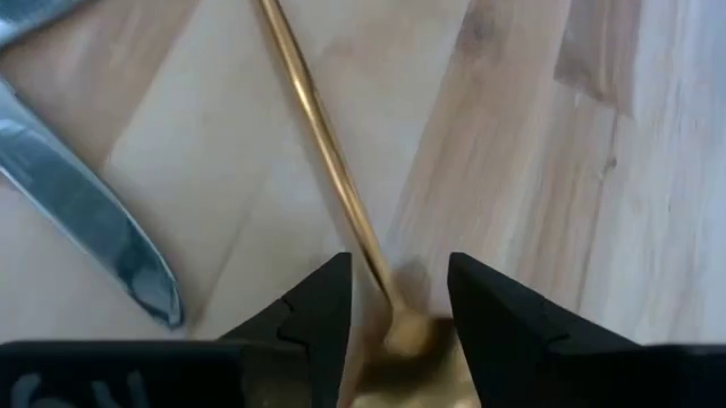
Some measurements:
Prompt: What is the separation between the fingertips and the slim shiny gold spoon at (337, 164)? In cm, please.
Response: 3.9 centimetres

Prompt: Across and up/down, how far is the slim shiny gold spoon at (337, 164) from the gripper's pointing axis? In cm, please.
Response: left by 2.1 centimetres / up by 2.6 centimetres

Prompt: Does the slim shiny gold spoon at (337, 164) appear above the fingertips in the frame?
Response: yes

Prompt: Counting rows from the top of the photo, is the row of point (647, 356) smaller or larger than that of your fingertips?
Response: larger

